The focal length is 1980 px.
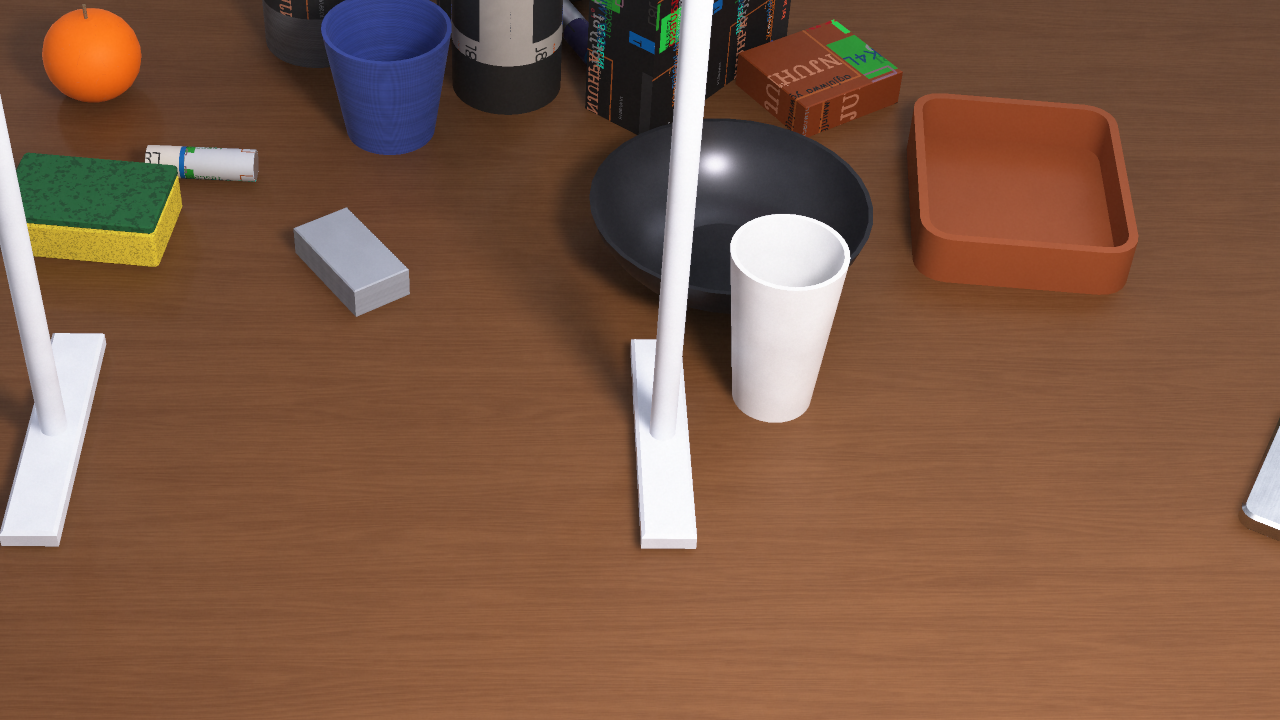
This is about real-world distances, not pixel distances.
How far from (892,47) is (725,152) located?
22.3 cm

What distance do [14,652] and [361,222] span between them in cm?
36.0

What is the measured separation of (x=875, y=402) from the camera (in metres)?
1.171

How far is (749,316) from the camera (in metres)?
1.099

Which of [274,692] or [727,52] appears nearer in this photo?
[274,692]

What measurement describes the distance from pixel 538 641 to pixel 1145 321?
45.7 cm

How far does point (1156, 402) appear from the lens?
3.881ft

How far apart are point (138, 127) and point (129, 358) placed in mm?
230

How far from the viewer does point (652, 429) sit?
1.119 meters

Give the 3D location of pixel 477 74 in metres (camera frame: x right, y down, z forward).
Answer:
(-0.110, -0.194, 1.347)

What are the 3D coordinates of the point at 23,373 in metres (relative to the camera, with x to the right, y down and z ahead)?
(-0.359, 0.008, 1.152)

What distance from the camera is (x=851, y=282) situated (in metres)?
1.250

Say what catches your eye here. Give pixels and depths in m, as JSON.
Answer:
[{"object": "tray", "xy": [1019, 194], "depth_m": 1.321}, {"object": "bowl", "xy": [726, 199], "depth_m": 1.291}]

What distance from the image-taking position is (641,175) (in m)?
1.274

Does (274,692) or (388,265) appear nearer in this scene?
(274,692)

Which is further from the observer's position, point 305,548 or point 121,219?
point 121,219

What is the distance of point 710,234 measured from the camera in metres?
1.272

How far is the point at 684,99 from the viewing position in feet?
3.160
